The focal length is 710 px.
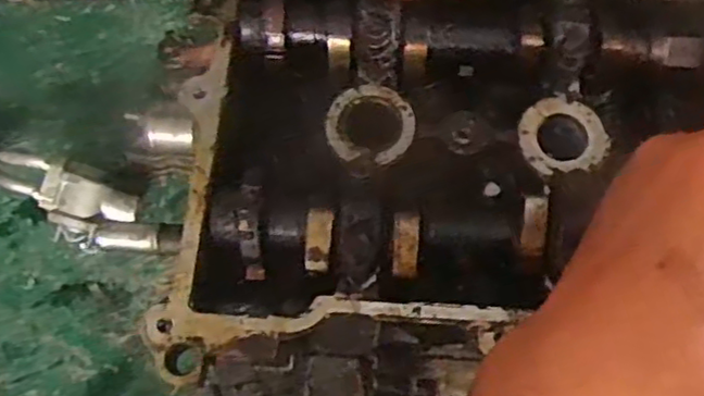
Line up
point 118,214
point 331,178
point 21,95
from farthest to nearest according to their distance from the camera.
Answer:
point 21,95 > point 118,214 > point 331,178

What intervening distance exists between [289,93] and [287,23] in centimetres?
3.2

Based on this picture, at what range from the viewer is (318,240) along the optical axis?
0.966 ft

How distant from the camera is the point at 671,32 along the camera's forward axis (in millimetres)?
318

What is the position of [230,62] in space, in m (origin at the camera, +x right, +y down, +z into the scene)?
(-0.057, -0.064, 0.339)

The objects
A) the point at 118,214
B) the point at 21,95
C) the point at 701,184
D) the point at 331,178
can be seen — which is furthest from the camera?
the point at 21,95

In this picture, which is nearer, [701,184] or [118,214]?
[701,184]

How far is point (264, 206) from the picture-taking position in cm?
29.9

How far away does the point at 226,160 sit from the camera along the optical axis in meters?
0.319

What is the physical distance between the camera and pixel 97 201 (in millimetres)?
862

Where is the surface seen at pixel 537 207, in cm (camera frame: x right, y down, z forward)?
(7.6, 0.4, 28.7)

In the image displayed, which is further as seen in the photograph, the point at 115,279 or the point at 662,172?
the point at 115,279

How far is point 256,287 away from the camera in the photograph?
305mm

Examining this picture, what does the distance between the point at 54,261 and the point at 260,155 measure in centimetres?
66.2

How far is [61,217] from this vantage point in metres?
0.847

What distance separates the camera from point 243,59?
338 millimetres

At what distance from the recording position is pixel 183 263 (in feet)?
1.021

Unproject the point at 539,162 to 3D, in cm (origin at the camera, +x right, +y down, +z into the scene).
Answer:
(8.5, -1.6, 31.8)

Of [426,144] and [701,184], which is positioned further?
[426,144]

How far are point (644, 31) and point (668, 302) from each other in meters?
0.165

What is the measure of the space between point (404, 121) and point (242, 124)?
74 millimetres

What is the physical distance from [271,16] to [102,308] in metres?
0.649

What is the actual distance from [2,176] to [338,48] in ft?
2.255
